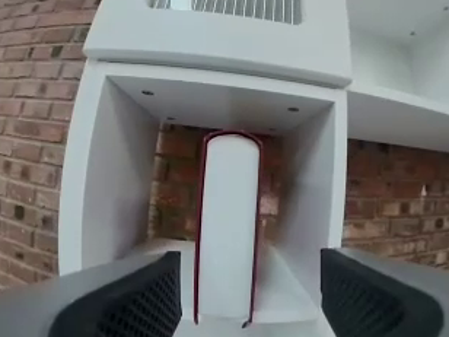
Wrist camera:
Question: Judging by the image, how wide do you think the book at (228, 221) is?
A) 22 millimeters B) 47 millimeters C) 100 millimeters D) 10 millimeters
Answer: B)

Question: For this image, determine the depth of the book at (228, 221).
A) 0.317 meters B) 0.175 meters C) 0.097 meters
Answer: B)

